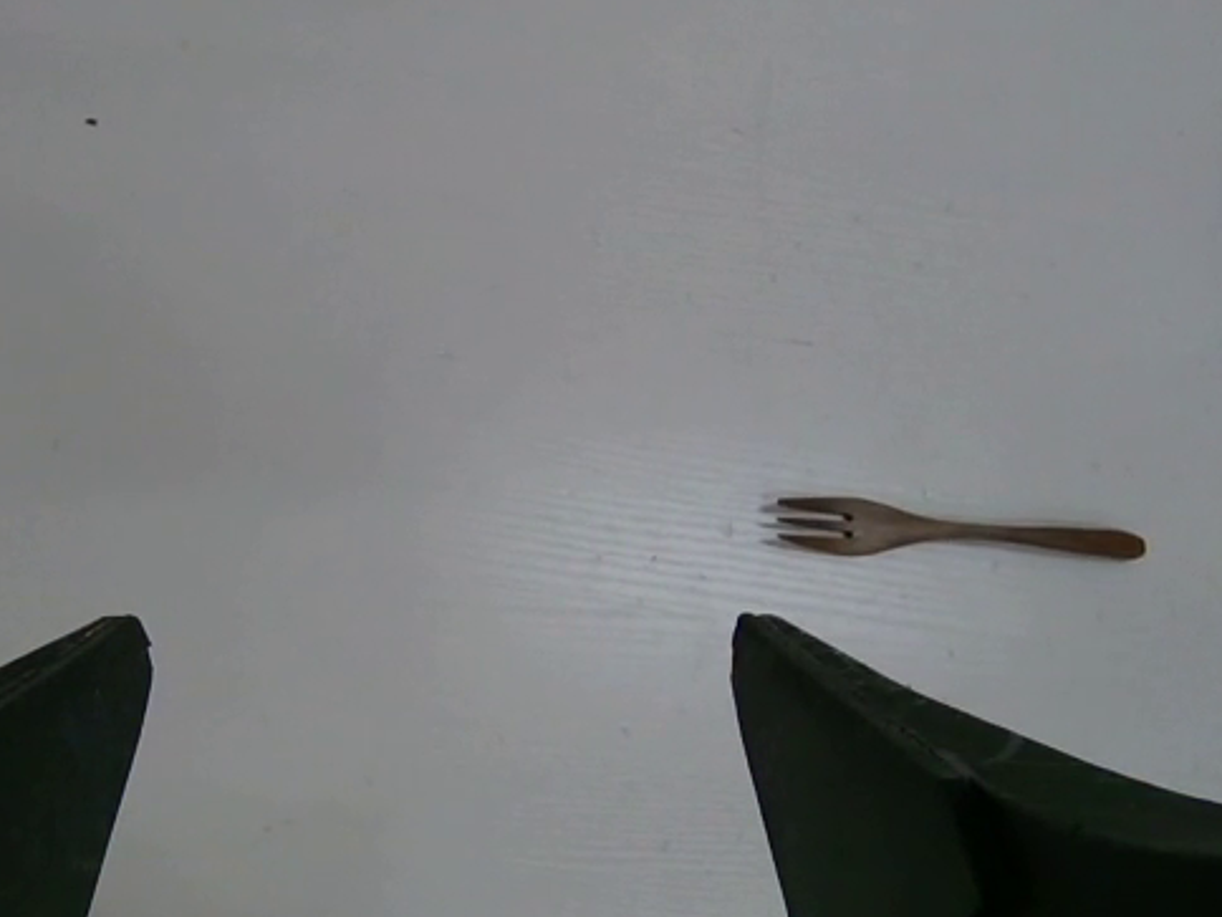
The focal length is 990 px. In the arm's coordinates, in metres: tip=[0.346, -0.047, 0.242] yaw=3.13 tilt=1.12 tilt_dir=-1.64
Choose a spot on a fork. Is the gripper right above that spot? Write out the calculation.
Fork: at (826, 526)
Spot straight below the gripper: (385, 707)
Offset right in the image ≈ 0.179 m
Offset up in the image ≈ 0.073 m
Image right, in the arm's axes = (cos(yaw), sin(yaw)) = (cos(3.13), sin(3.13)) = (-1.000, 0.012)
Image up, in the arm's axes = (-sin(yaw), cos(yaw)) = (-0.012, -1.000)
Move = offset right × image right + offset up × image up = 0.179 × (-1.000, 0.012) + 0.073 × (-0.012, -1.000) = (-0.180, -0.071) m
Target = tip + move = (0.346, -0.047) + (-0.180, -0.071) = (0.166, -0.118) m
Length of the move = √((-0.180)² + (-0.071)²) = 0.193 m
Lined up (within 0.02 m)? 0.193 ≥ 0.02, so no
